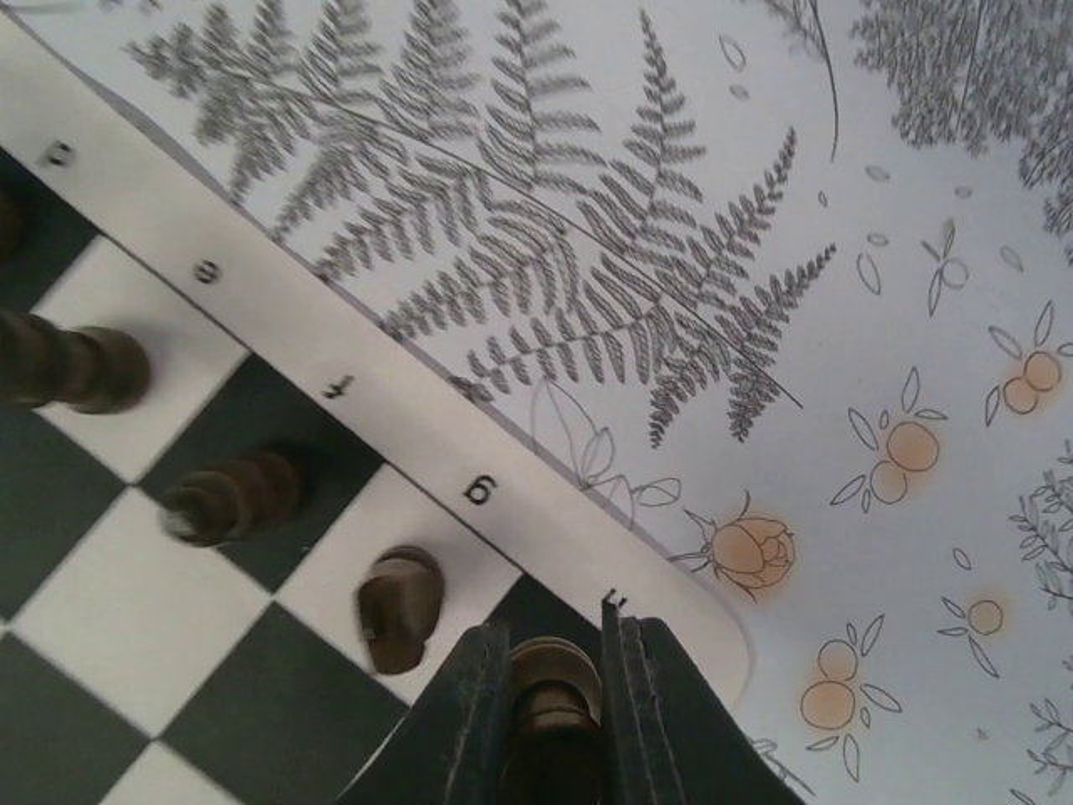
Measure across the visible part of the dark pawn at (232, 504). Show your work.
Real size ≈ 1.3 cm
Opposite edges: (215, 464), (246, 537)
Size in the image = sqrt((246 - 215)^2 + (537 - 464)^2) = 79 px
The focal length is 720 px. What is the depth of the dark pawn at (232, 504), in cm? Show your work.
Depth = focal length * real size / size in the image = 720 * 1.3 / 79 = 11.8 cm
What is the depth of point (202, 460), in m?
0.149
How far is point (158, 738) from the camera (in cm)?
14.6
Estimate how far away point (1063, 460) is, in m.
0.168
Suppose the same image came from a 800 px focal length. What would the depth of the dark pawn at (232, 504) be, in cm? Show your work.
Depth = focal length * real size / size in the image = 800 * 1.3 / 79 = 13.2 cm
